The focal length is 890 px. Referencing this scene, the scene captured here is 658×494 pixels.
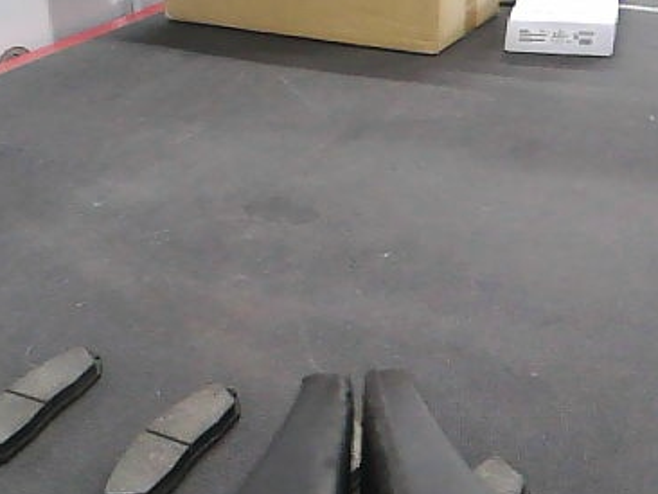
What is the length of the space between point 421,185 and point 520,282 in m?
0.19

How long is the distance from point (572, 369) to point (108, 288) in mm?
345

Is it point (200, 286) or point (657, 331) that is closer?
point (657, 331)

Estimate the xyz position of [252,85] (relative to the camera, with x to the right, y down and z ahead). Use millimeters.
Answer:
(-95, -201, 1098)

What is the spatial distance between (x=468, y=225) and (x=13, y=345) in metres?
0.37

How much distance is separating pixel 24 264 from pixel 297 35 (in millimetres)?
673

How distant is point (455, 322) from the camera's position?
0.62m

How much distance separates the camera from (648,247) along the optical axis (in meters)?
0.71

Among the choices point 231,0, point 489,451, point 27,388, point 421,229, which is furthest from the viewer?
point 231,0

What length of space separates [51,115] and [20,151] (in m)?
0.10

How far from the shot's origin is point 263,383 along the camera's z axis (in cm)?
57.1

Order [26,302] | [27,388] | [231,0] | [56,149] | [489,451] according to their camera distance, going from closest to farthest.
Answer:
[489,451] → [27,388] → [26,302] → [56,149] → [231,0]

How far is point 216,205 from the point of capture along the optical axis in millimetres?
801

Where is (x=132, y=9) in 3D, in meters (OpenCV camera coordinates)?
(-0.326, -0.395, 1.475)

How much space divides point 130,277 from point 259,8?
0.70 m

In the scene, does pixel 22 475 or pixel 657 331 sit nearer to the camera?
pixel 22 475

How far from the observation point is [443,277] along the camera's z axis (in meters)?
0.68

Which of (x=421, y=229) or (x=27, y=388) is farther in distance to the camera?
(x=421, y=229)

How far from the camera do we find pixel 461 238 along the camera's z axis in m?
0.73

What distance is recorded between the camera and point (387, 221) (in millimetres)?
762

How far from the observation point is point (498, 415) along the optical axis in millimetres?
536

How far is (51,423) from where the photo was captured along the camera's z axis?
54.8 cm

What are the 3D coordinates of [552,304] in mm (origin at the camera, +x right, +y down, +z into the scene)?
(162, 42, 639)
